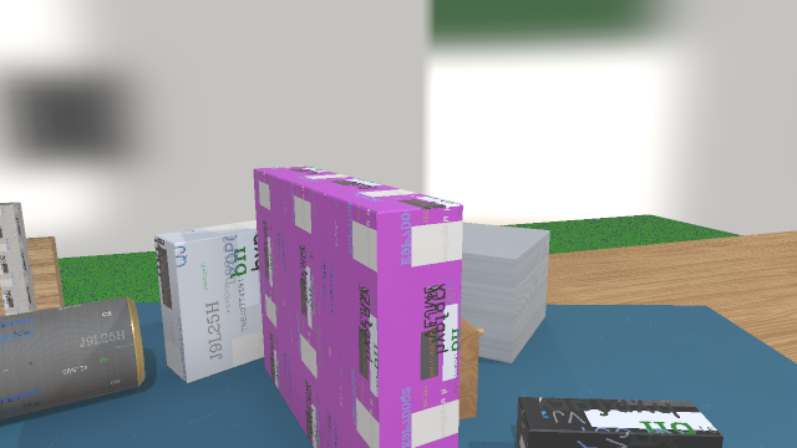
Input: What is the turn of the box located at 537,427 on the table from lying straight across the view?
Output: 3 degrees
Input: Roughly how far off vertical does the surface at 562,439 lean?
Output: 0 degrees
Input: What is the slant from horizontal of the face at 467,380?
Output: 90 degrees
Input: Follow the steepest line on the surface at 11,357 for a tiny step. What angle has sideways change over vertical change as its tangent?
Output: 29 degrees
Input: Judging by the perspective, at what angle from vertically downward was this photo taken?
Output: 78 degrees
